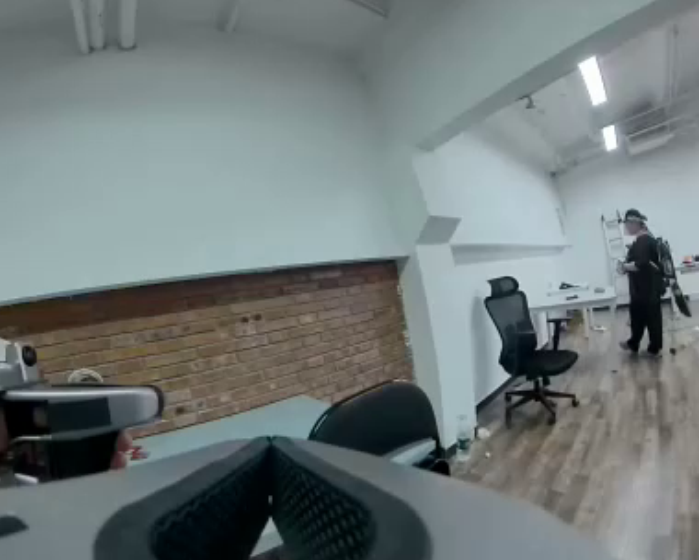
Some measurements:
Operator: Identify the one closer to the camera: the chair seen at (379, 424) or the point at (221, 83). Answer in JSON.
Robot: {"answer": "chair seen at (379, 424)"}
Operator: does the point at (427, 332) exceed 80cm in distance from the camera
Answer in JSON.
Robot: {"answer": true}
